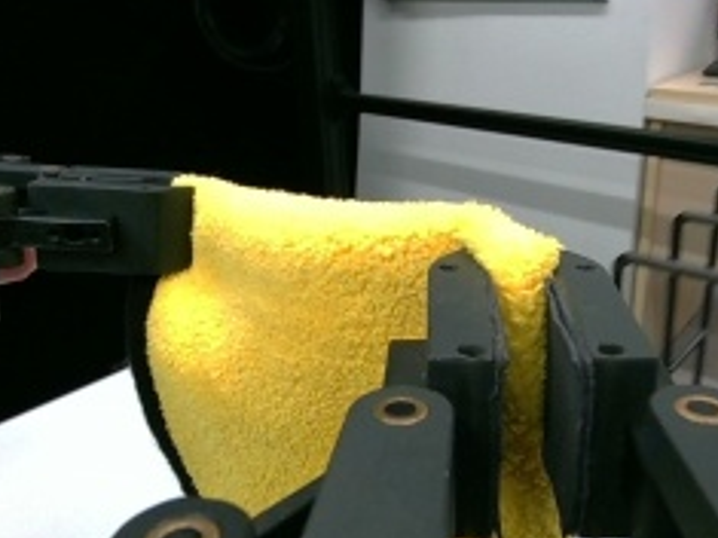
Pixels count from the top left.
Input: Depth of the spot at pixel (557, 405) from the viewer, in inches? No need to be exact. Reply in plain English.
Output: In this image, the depth of the spot at pixel (557, 405) is roughly 3 inches.
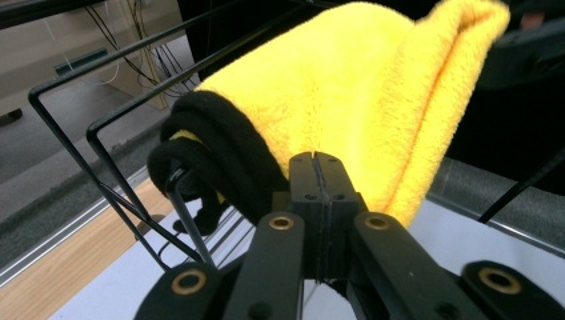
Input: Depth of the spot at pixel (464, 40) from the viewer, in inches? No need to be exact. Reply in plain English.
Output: In this image, the depth of the spot at pixel (464, 40) is roughly 5 inches.
